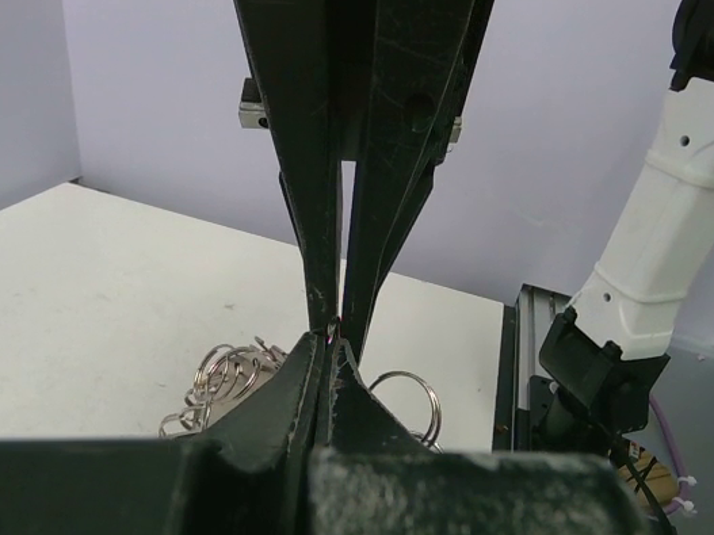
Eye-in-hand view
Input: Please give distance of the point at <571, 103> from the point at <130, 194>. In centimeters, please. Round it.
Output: 68 centimeters
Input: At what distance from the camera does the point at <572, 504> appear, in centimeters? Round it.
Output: 3 centimeters
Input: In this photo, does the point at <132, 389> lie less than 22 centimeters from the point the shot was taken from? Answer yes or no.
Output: no
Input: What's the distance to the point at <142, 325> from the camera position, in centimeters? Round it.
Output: 57 centimeters
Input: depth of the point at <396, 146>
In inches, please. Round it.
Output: 5 inches
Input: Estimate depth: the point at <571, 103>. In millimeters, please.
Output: 643 millimeters
